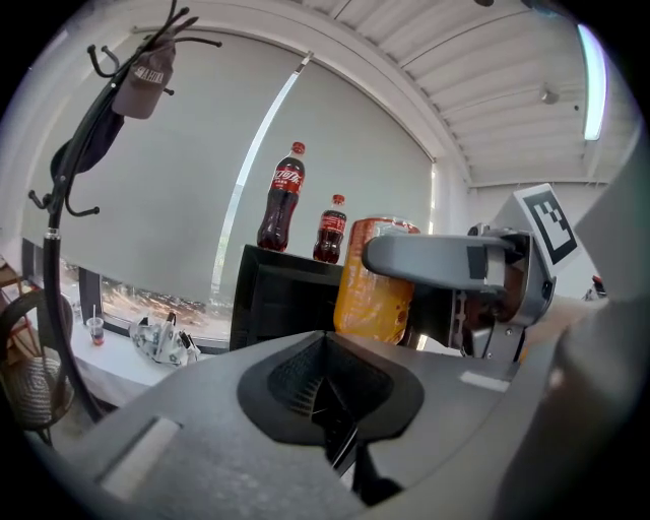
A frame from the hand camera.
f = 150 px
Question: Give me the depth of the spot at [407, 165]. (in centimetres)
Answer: 123.0 centimetres.

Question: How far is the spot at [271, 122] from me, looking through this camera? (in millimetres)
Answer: 656 millimetres.

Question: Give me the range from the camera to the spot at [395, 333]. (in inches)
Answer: 4.1 inches.

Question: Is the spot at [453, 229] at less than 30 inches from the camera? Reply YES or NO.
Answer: NO.

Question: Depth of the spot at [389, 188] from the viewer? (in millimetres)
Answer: 1112 millimetres.

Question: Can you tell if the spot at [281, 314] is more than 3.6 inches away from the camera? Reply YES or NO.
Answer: YES.

